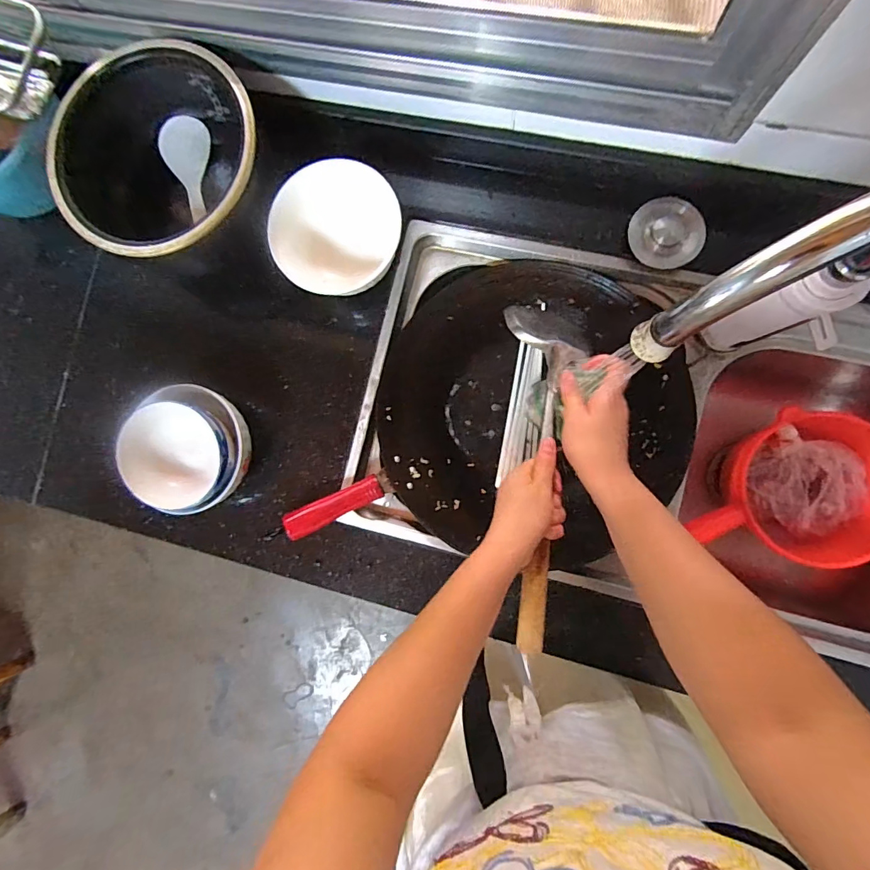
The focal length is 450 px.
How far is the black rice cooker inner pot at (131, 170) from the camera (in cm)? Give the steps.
Opposite edges: (150, 39), (150, 258)
Physical span ≈ 26.4 cm
Span in pixels = 258 - 39 = 219 px
Distance from the camera = focal length * physical span / span in pixels = 450 * 26.4 / 219 = 54.2 cm
